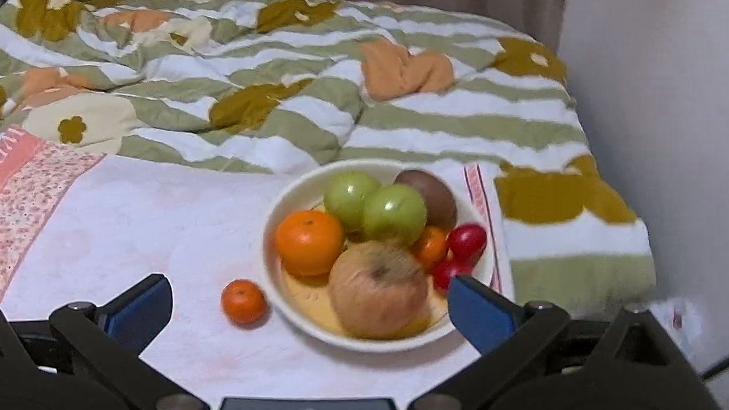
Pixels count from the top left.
(1) If this photo were printed as a transparency, would the pink-and-white towel @ [160, 218] appear on the right or left when viewed face-up?
Solution: left
(2) Which way should the wrist shift in the image, left or right, to go from hovering above the brownish apple to hovering above the small mandarin @ [243, 301]?
Solution: left
(3) With x counting up from the image's left edge, would assigning the small mandarin @ [243, 301]'s x to the brownish apple by mistake give an x that is too large or too small?
Solution: too small
(4) Along a one-metre shelf, which could you line up more of, end to end: the small mandarin @ [243, 301] or the brownish apple?
Solution: the small mandarin
